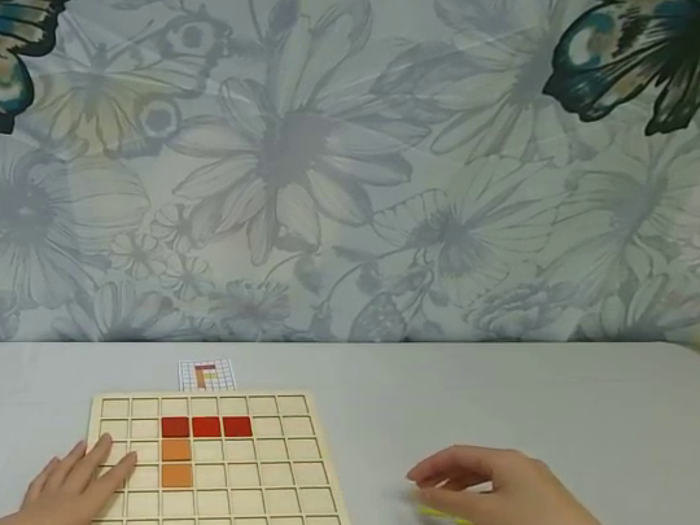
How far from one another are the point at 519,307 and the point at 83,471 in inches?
19.99

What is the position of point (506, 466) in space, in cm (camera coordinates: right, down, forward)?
(10.8, 16.2, 46.7)

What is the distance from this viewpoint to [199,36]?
0.492 m

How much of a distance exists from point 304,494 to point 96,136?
392mm

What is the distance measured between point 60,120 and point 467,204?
1.274ft

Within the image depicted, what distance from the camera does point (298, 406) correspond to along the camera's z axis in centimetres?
59.9

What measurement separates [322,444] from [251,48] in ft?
1.268

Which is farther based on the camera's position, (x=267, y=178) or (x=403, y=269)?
(x=403, y=269)

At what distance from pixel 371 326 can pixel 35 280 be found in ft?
1.222

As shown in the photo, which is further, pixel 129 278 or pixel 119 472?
pixel 129 278

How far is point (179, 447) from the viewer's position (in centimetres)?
52.5

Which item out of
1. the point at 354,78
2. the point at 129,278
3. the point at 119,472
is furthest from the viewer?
the point at 129,278

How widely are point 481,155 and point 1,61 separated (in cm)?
42.5

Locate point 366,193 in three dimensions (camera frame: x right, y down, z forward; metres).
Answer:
(0.012, -0.071, 0.602)

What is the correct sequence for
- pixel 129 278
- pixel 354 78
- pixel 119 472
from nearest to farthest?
pixel 119 472
pixel 354 78
pixel 129 278

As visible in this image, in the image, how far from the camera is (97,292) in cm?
61.5

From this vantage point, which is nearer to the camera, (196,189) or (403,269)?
(196,189)

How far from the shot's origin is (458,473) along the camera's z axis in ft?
1.671

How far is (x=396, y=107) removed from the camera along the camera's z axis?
560 millimetres

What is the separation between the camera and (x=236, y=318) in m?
0.672

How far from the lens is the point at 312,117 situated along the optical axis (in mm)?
555

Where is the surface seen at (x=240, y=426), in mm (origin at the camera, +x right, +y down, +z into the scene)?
(-100, 173, 563)

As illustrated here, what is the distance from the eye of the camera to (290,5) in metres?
0.480
